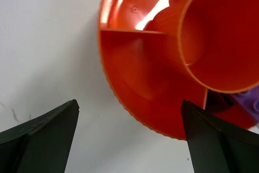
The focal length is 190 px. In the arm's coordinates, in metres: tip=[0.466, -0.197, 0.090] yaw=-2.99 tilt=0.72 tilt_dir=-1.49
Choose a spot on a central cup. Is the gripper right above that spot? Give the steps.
Central cup: pixel (234, 36)
Spot straight below the gripper: (128, 87)
Gap right in the picture ≈ 0.084 m
Gap up in the picture ≈ 0.052 m
Picture right, in the arm's axes = (cos(yaw), sin(yaw)) = (cos(-2.99), sin(-2.99)) = (-0.989, -0.151)
Picture up, in the arm's axes = (-sin(yaw), cos(yaw)) = (0.151, -0.989)
Move = gap right × picture right + gap up × picture up = 0.084 × (-0.989, -0.151) + 0.052 × (0.151, -0.989) = (-0.075, -0.064) m
Goal = tip + move = (0.466, -0.197) + (-0.075, -0.064) = (0.391, -0.261) m
Length of the move = √((-0.075)² + (-0.064)²) = 0.099 m
Lined up (within 0.02 m)? 0.099 ≥ 0.02, so no
